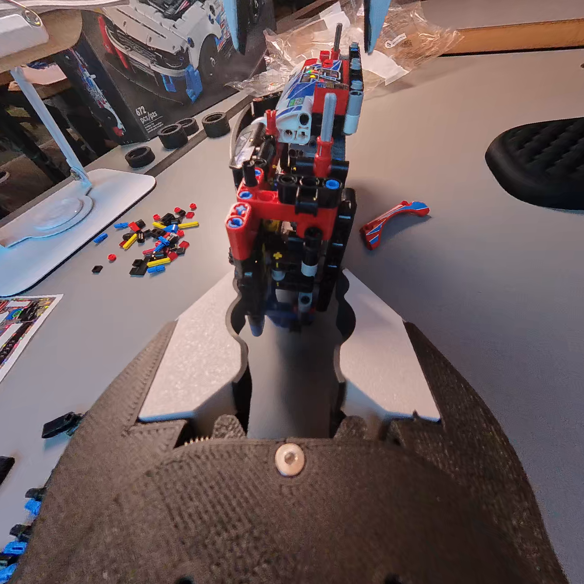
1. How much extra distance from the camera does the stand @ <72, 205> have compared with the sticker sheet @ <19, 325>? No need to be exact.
The range offset of the stand @ <72, 205> beyond the sticker sheet @ <19, 325> is 4 inches.
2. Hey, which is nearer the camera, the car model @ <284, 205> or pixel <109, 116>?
Looking at the car model @ <284, 205> and pixel <109, 116>, what sits nearer the lens is the car model @ <284, 205>.
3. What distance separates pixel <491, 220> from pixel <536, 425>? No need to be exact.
The distance from pixel <491, 220> to pixel <536, 425> is 7 inches.
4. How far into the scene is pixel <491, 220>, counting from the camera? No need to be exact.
Seen from the camera, pixel <491, 220> lies at a depth of 9 inches.
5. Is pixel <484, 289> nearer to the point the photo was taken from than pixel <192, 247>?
Yes
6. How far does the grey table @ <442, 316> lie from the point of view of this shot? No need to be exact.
The z-distance from the camera to the grey table @ <442, 316> is 7 inches.
